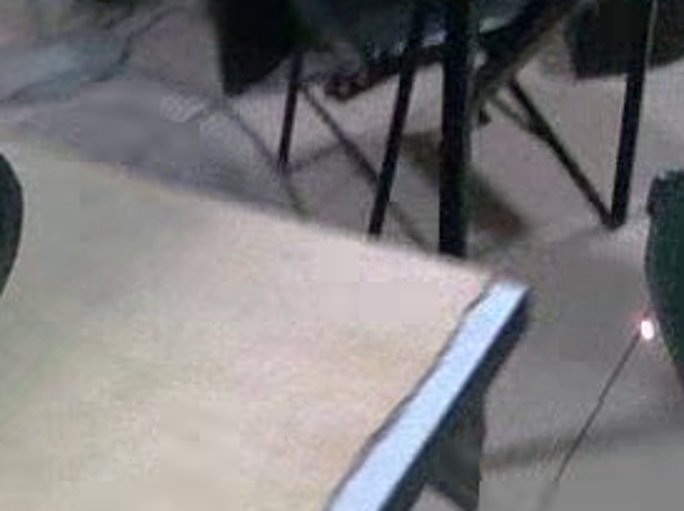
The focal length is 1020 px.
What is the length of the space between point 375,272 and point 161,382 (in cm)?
8.3

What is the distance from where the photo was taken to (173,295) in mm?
347

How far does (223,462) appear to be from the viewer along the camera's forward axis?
0.288 m

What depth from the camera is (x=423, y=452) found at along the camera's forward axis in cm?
29.0

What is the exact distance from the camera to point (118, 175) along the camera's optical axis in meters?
0.413

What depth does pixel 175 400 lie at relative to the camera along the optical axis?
0.308 meters

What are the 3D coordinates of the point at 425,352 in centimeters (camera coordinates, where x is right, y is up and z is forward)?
(2.5, -2.9, 31.9)

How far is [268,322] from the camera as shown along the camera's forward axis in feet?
1.096

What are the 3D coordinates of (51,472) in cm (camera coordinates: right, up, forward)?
(-8.2, -6.0, 28.8)

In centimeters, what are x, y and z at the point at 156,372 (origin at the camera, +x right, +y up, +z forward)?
(-5.8, -3.6, 31.8)

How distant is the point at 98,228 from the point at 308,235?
8.2 centimetres

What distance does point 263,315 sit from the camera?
13.25 inches

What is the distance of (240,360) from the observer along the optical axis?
321mm

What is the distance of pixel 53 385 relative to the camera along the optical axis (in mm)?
316
